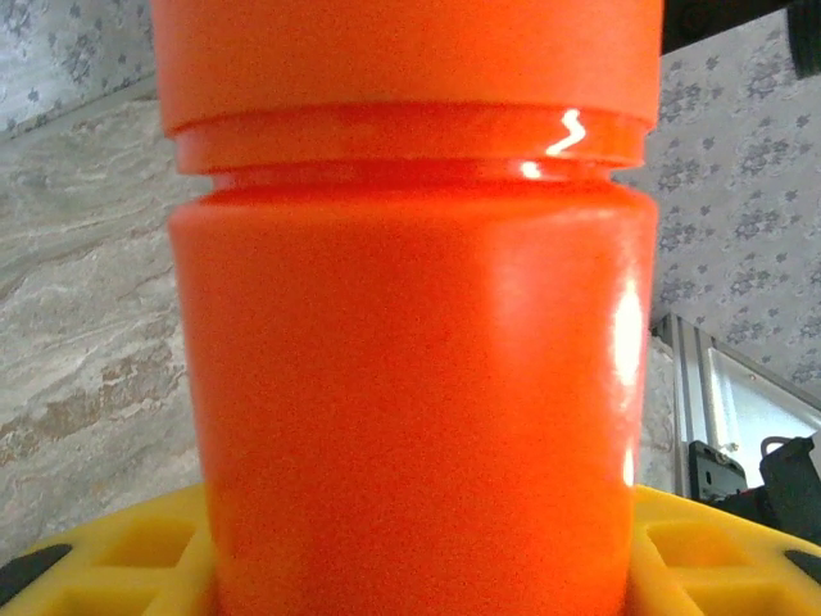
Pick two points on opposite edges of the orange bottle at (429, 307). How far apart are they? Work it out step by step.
Physical size ≈ 5.2 cm
Opposite edges: (181, 307), (649, 307)
Size in the image = 649 - 181 = 468 px
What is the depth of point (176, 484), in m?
0.333
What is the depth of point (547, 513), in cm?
5.1
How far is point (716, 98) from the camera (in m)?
0.537
